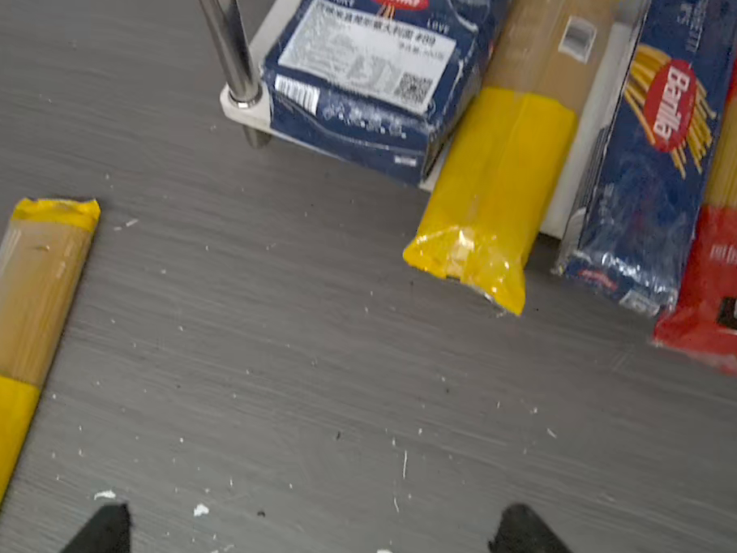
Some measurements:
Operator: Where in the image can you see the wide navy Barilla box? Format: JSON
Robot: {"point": [392, 57]}
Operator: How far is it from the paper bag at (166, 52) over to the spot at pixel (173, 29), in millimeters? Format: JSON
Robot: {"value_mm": null}
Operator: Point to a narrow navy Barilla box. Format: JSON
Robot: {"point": [656, 139]}
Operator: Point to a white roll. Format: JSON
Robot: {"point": null}
